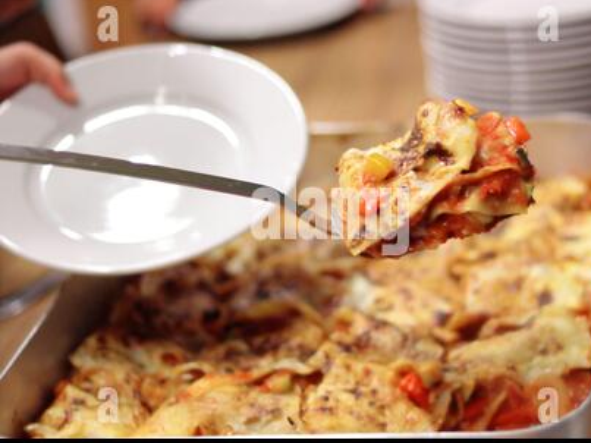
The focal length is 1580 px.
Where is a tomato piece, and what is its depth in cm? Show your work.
Location: (515, 417)
Edges: (492, 423), (536, 412)
Size in pixels = √((536 − 492)² + (423 − 412)²) = 45 px
Physical size ≈ 2.3 cm
Depth = focal length × physical size ÷ size in pixels = 1580 × 2.3 ÷ 45 = 80.8 cm
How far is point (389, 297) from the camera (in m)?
0.932
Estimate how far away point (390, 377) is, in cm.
83.7
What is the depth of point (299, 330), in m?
0.914
